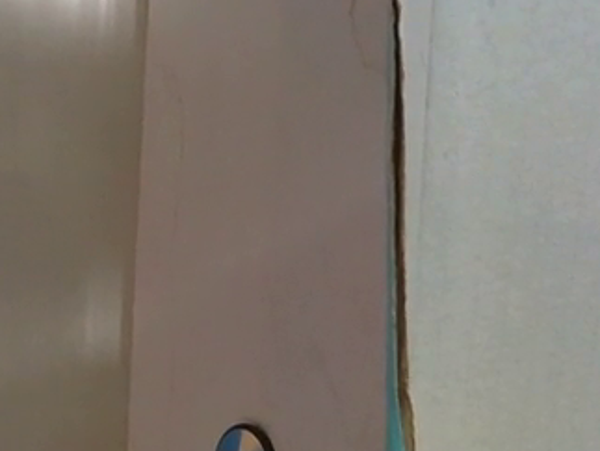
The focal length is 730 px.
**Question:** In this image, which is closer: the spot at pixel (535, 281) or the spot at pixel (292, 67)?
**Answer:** the spot at pixel (535, 281)

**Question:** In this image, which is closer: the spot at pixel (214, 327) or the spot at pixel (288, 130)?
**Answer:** the spot at pixel (288, 130)

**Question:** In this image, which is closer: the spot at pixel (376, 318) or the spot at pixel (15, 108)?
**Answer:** the spot at pixel (376, 318)

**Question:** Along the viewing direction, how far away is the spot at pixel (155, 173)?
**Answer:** 478 mm

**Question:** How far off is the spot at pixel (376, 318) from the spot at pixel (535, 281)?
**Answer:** 71 mm

